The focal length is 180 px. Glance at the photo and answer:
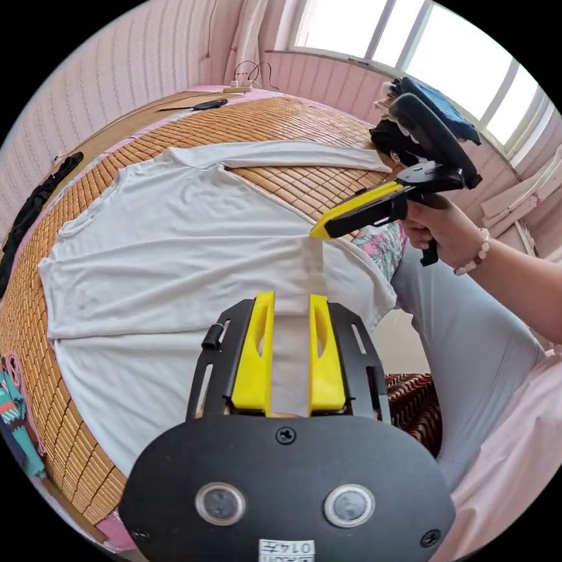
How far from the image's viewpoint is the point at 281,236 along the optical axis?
24.3cm

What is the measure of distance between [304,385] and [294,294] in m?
0.10

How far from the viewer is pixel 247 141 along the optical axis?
0.38m

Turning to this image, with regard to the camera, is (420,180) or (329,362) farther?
(420,180)

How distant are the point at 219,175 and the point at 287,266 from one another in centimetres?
21.3

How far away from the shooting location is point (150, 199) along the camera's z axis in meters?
0.26

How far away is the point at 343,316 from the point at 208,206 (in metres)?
0.26

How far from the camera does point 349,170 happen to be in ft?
1.18

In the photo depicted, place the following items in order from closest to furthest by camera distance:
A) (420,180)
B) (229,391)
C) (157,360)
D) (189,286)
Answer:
(229,391), (420,180), (157,360), (189,286)

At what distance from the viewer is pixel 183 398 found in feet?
0.48

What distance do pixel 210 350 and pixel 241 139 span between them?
50.0 cm

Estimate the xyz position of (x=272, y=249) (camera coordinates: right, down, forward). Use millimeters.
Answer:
(-11, -40, 232)

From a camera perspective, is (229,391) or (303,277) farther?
(303,277)

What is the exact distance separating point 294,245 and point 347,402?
0.665ft

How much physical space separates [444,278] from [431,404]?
0.22 m

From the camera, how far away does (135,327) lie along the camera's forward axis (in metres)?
0.17

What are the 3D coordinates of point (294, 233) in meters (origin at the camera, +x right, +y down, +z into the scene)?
(0.019, -0.065, 0.245)

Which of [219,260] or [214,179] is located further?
[214,179]

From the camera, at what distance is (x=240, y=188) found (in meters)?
0.28

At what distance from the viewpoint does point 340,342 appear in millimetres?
81

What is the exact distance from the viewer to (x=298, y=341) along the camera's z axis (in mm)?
193

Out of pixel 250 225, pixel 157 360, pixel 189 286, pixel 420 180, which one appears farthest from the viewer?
pixel 250 225

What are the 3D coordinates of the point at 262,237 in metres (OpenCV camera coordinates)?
(-0.024, -0.057, 0.237)
